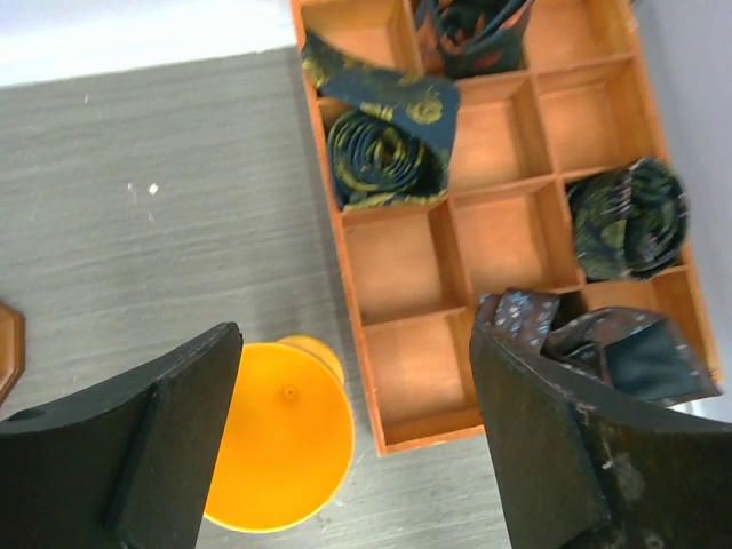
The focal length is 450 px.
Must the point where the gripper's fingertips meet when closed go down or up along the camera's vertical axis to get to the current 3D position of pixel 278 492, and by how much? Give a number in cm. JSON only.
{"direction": "down", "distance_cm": 9.0}

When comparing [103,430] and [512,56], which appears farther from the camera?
[512,56]

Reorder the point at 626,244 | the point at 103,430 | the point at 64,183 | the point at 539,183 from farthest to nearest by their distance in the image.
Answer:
the point at 64,183
the point at 539,183
the point at 626,244
the point at 103,430

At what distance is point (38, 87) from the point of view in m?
0.37

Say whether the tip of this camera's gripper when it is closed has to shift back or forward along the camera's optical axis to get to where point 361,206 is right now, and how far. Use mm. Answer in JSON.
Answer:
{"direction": "forward", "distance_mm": 165}

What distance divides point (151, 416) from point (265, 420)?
178 mm

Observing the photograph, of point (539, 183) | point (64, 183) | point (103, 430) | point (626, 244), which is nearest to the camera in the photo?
point (103, 430)

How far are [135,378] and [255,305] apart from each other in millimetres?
270

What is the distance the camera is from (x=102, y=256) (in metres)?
0.36

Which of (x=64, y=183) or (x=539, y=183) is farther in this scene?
(x=64, y=183)

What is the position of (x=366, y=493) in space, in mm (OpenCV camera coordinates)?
(5, 170, 355)

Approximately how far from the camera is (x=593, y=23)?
0.38m

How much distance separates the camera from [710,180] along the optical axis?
36.0cm

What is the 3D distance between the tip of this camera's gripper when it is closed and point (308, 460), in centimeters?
11.5

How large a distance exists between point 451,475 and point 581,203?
0.23 m

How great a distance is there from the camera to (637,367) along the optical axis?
0.30 metres

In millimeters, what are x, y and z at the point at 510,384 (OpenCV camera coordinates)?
(37, 26, 111)

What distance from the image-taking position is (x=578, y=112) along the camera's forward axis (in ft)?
1.23

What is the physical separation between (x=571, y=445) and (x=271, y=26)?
41.1 cm

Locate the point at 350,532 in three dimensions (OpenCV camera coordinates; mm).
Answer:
(-7, 200, 352)

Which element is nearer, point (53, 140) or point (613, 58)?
point (613, 58)

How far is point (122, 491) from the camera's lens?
78 millimetres

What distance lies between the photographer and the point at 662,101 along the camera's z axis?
1.295 ft

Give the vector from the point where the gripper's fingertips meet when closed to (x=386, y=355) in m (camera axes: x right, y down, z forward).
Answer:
(0.023, 0.043, 0.211)

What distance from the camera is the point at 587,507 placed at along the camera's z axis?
0.07 meters

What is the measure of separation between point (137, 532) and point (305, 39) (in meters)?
0.34

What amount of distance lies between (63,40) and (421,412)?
0.42 metres
